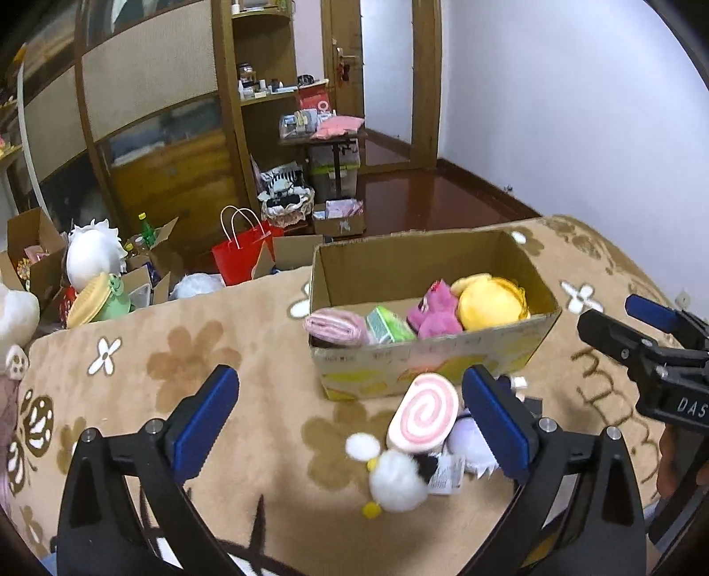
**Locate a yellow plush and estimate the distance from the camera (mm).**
<490, 304>, 275 millimeters

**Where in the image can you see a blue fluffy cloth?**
I don't see the blue fluffy cloth anywhere in the frame.

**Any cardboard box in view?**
Yes

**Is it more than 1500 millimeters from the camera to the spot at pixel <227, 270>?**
No

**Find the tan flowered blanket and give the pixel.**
<248, 337>

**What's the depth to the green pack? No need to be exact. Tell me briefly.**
Roughly 282 millimeters.

